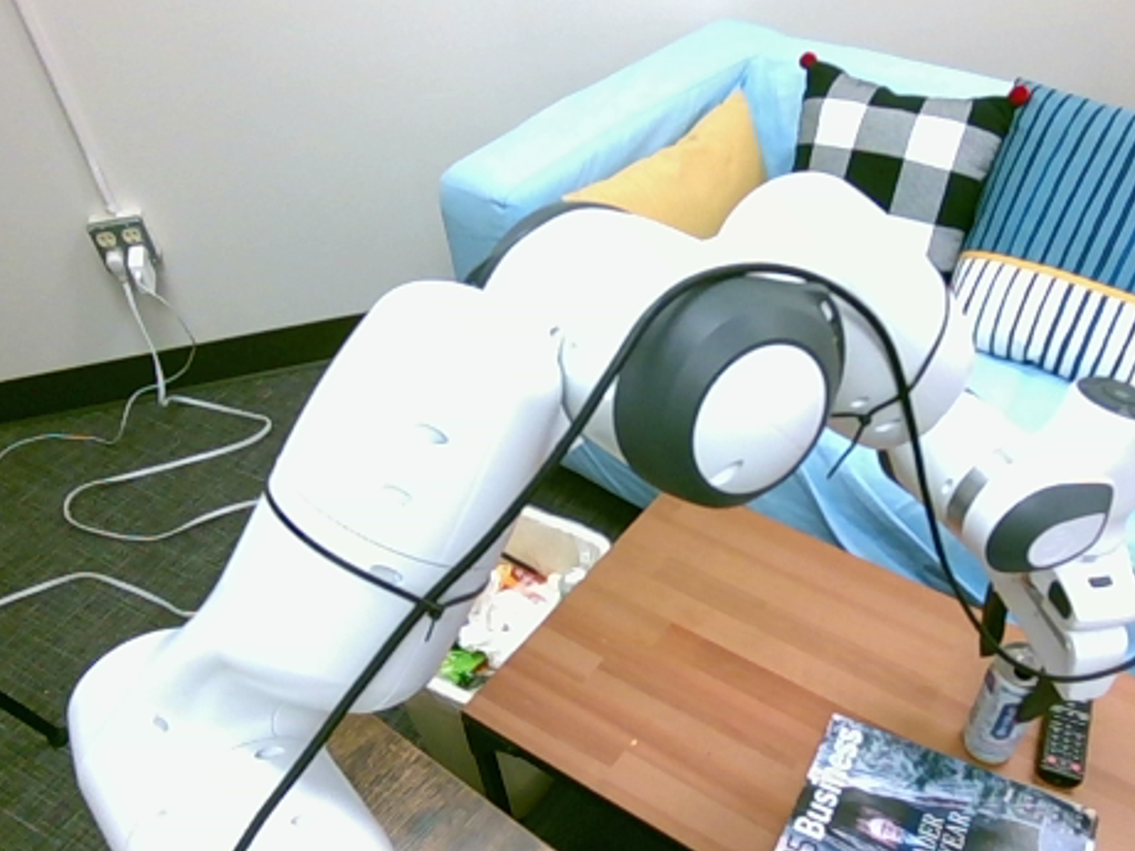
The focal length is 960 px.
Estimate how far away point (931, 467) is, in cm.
75.6
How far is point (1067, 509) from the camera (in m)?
0.698
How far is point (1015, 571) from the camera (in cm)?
73.1
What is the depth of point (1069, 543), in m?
0.723
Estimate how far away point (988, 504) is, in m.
0.714
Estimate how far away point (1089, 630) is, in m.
0.788
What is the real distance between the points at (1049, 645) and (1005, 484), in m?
0.207
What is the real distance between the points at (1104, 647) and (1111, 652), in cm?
0.9
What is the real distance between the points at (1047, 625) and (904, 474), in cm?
20.0
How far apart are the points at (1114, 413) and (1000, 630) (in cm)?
31.6
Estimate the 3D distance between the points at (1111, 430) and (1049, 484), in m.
0.065
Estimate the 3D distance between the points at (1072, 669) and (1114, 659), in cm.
3.3
